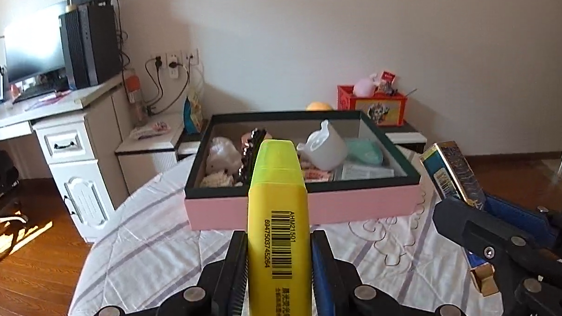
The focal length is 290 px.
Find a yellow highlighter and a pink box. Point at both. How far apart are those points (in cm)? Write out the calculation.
Yellow highlighter: at (278, 269), depth ≈ 10.2 cm
Pink box: at (329, 206), depth ≈ 32.5 cm
Offset in the image plane ≈ 6.2 cm
Depth offset = 32.5 - 10.2 = 22.3 cm
Total distance = √(offset in the image plane² + depth offset²) = √(6.2² + 22.3²) = 23.1 cm
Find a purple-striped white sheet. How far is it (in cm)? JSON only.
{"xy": [172, 255], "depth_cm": 28.8}
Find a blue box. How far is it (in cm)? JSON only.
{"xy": [452, 172], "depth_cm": 11.7}
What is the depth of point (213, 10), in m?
1.255
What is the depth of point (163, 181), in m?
0.417
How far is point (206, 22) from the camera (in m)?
1.280
